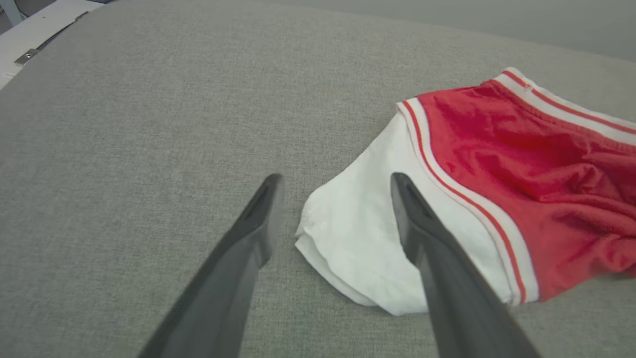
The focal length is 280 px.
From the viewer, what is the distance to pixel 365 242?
0.530ft

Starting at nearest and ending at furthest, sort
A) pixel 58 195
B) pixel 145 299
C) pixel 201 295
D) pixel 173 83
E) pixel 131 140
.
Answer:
pixel 201 295 → pixel 145 299 → pixel 58 195 → pixel 131 140 → pixel 173 83

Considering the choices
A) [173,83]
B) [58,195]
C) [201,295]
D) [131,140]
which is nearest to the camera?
[201,295]

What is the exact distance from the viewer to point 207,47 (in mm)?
257

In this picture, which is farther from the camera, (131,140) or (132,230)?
(131,140)

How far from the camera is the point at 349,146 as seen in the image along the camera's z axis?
20.5cm

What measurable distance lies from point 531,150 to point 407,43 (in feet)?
0.574

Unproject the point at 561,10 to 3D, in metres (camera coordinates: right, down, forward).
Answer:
(0.497, -0.343, 0.505)

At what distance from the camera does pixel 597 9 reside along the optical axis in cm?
49.5

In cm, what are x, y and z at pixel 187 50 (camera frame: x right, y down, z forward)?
(-12.3, -12.1, 25.2)

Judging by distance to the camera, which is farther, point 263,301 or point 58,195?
point 58,195

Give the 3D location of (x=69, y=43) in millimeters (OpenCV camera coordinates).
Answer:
(-249, -135, 263)

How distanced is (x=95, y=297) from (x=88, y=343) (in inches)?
0.84

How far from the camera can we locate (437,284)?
6.8 cm

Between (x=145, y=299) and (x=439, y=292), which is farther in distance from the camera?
(x=145, y=299)

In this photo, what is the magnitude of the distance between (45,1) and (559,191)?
142.6 cm

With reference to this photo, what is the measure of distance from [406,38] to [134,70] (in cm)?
28.0

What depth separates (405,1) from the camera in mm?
521

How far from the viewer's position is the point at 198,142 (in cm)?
19.7

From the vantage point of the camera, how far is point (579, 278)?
15.6cm

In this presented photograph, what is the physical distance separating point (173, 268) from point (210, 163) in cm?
6.9

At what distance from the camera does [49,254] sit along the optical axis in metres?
0.154

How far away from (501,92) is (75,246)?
29.3 cm
